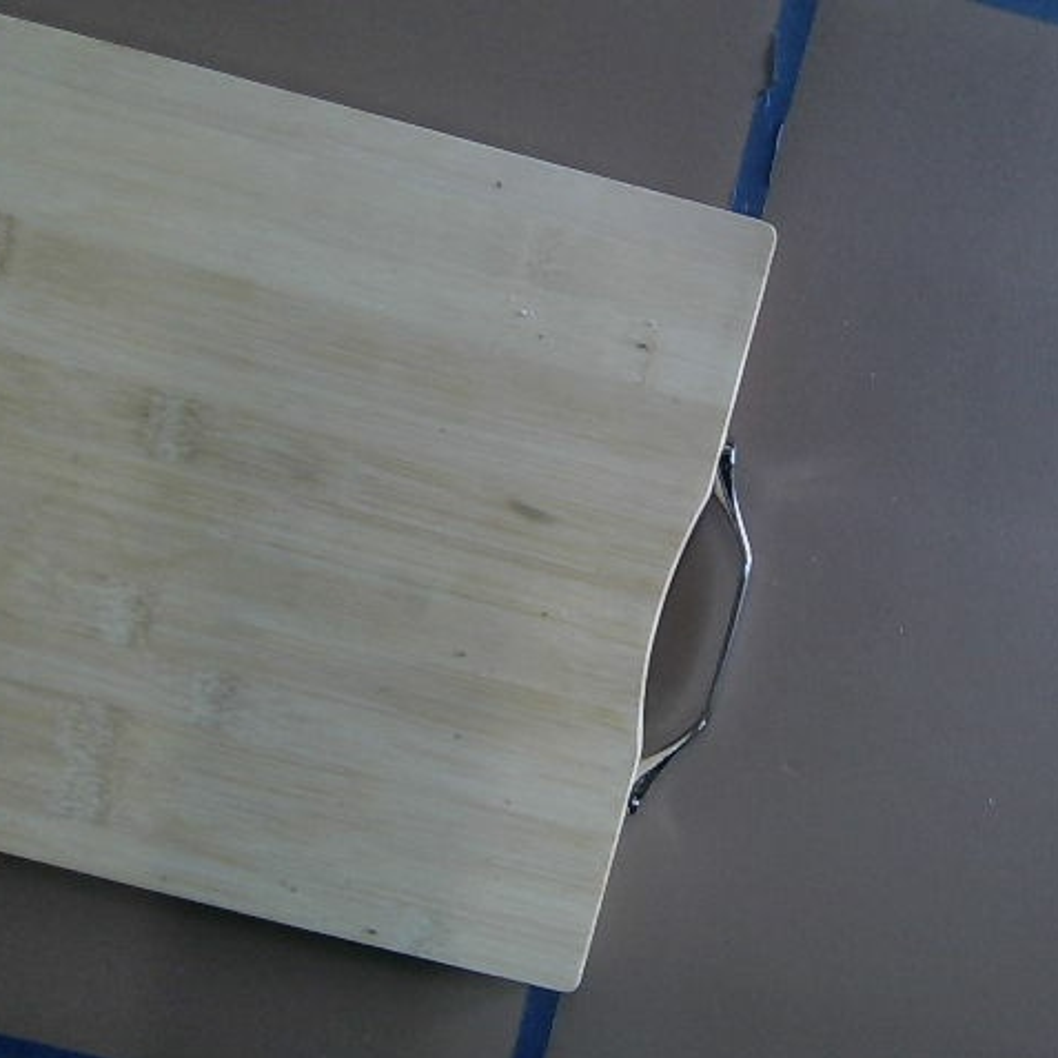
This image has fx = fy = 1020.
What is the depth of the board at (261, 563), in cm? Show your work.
Real size ≈ 24.2 cm
Edges: (176, 895), (376, 115)
Apparent size = sqrt((376 - 176)^2 + (895 - 115)^2) = 805 px
Distance = focal length * real size / apparent size = 1020 * 24.2 / 805 = 30.7 cm
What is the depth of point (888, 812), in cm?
32.7
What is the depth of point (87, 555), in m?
0.301
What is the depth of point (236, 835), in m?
0.311
